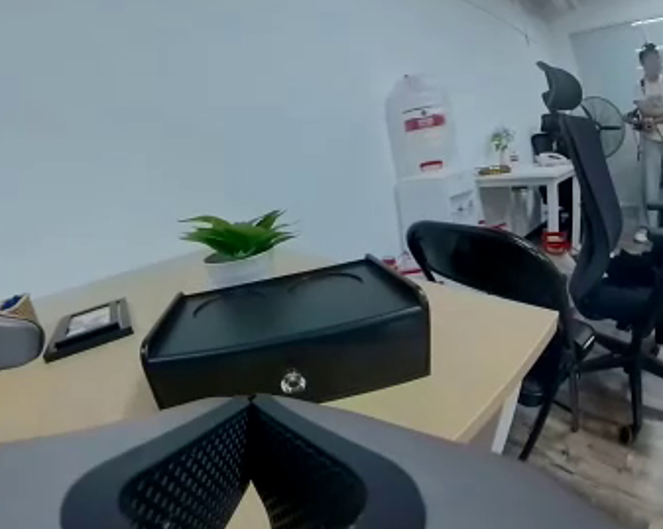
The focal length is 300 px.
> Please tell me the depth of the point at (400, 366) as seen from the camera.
Roughly 25.4 cm from the viewpoint.
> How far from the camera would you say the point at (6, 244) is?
Its depth is about 57.6 cm.
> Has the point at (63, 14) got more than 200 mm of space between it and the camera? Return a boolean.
True
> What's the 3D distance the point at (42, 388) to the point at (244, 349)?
Around 31.2 cm, point to point.
